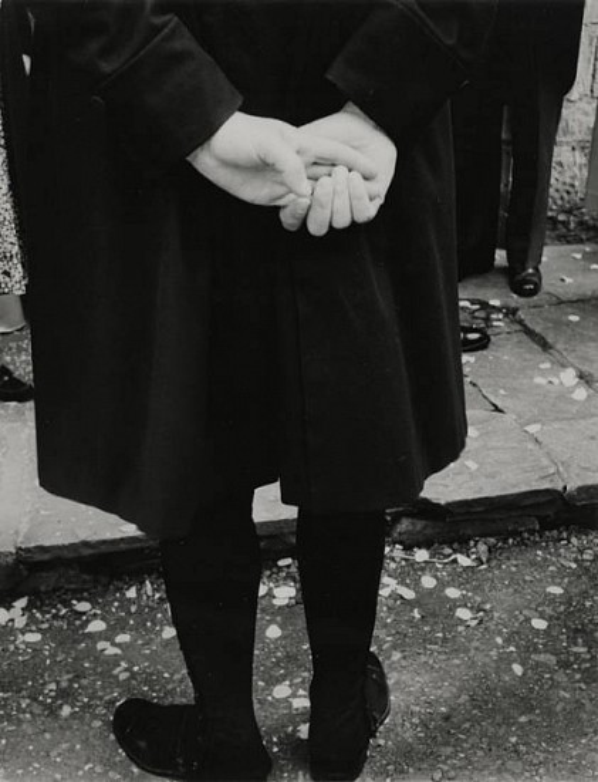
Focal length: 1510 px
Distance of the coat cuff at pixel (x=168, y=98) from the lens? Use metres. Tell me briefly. Approximately 1.98 m.
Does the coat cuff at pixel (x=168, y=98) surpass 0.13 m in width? yes
